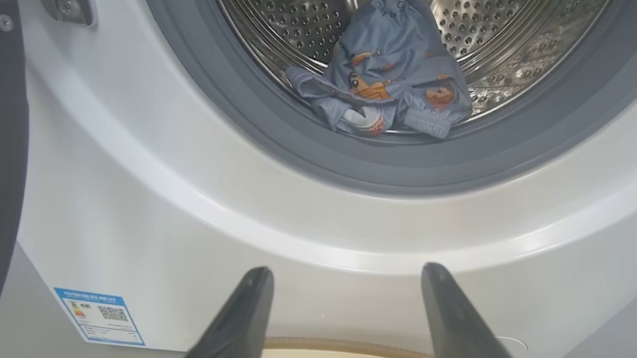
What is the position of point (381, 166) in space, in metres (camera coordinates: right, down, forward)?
(0.048, -0.009, 0.280)

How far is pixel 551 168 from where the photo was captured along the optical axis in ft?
0.888

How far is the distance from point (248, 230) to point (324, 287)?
0.092 m

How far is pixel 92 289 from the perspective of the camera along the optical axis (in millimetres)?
366

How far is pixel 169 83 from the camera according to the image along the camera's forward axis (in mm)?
250

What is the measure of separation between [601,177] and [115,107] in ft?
1.156

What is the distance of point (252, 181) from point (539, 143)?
0.212m

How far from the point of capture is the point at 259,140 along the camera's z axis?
27.3 cm

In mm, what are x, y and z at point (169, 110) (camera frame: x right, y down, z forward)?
(-97, -44, 262)

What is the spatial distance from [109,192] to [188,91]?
3.89 inches

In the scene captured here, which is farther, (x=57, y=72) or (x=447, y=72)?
(x=447, y=72)

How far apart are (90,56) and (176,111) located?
0.183 feet

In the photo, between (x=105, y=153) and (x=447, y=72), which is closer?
(x=105, y=153)

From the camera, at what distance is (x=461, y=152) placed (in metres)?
0.284

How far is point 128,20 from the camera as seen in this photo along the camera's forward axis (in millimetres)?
227

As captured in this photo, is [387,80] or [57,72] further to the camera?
[387,80]

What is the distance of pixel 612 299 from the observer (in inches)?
13.37

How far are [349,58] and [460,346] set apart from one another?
36.3cm

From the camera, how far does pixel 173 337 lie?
421 millimetres

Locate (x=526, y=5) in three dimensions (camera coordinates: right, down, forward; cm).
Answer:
(29.5, -24.7, 52.0)

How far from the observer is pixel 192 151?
0.917 feet
